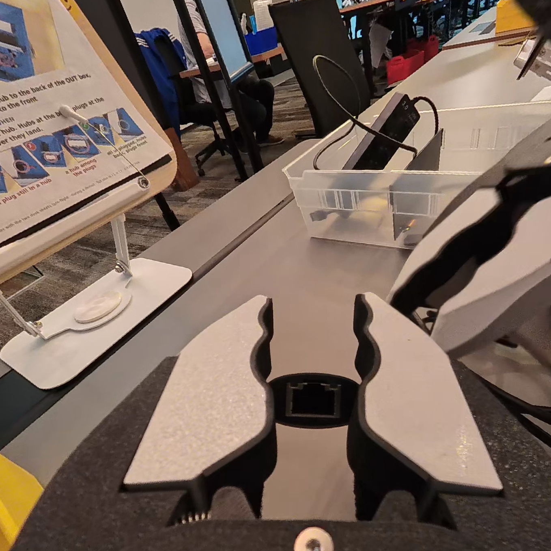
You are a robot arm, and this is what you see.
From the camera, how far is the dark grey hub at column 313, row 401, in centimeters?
8.9

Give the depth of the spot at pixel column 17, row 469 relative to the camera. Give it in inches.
10.2

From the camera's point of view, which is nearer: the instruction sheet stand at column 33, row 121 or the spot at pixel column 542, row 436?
spot at pixel column 542, row 436

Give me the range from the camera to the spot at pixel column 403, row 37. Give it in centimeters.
454.8

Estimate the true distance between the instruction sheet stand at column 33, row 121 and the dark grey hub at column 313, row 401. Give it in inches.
15.9

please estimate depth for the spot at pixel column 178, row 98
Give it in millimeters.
3322

